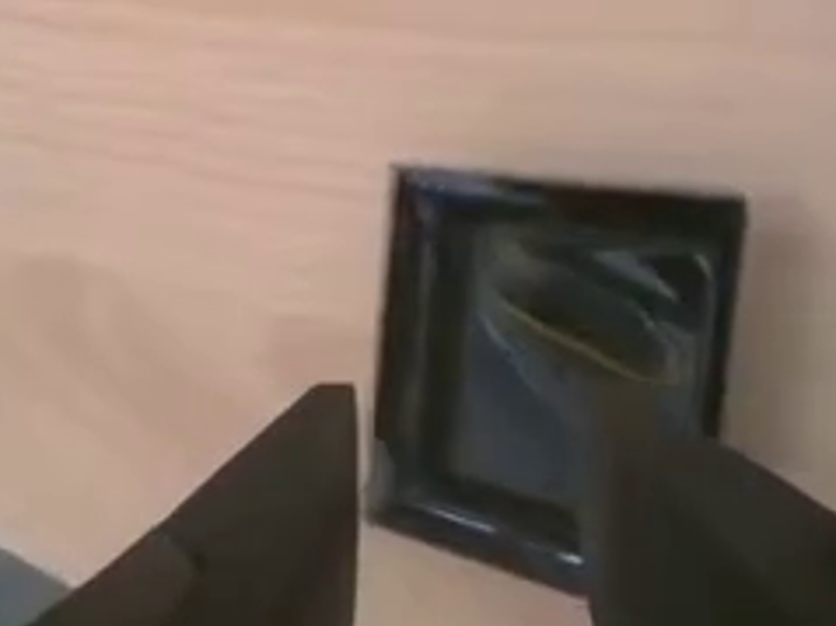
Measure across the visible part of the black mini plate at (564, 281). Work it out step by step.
Actual span ~ 6.4 cm
Opposite edges: (533, 579), (572, 185)
Apparent span = sqrt((572 - 533)**2 + (579 - 185)**2) = 396 px
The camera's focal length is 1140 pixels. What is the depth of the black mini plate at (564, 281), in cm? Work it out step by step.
Distance = focal length * actual span / apparent span = 1140 * 6.4 / 396 = 18.4 cm
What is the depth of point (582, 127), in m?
0.193
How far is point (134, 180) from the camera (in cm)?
26.8
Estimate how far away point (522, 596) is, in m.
0.202
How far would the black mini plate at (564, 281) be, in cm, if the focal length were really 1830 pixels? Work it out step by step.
Distance = focal length * actual span / apparent span = 1830 * 6.4 / 396 = 29.6 cm
